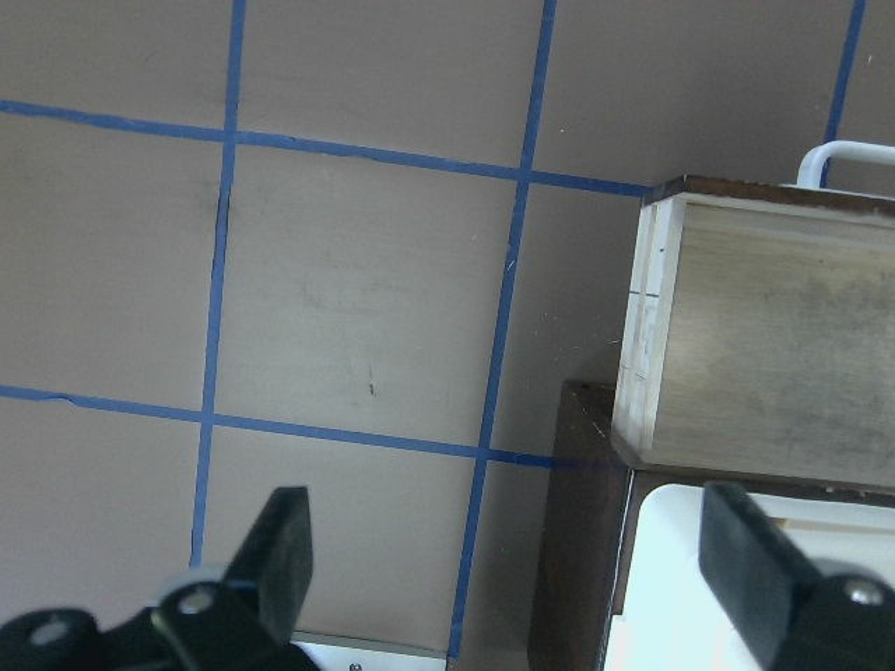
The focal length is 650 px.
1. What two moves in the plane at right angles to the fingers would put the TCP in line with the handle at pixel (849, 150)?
right 20.8 centimetres, then up 9.7 centimetres
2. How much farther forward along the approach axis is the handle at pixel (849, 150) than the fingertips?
24.5 centimetres
